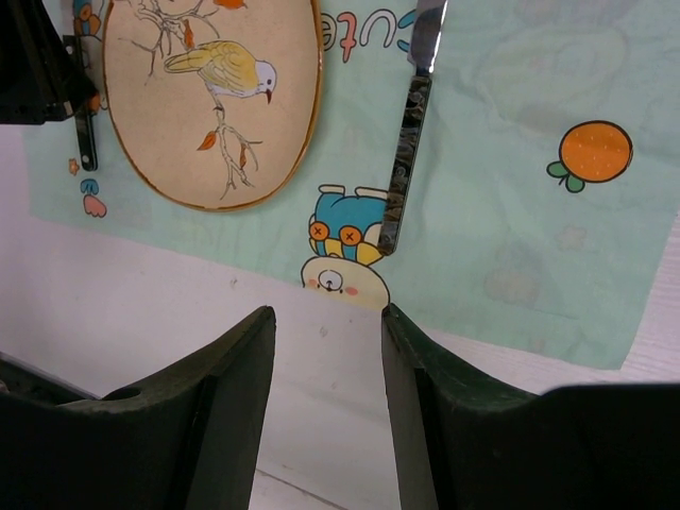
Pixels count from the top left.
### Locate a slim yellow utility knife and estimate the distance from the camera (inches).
not in view

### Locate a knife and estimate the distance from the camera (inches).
(409, 138), 10.4 in

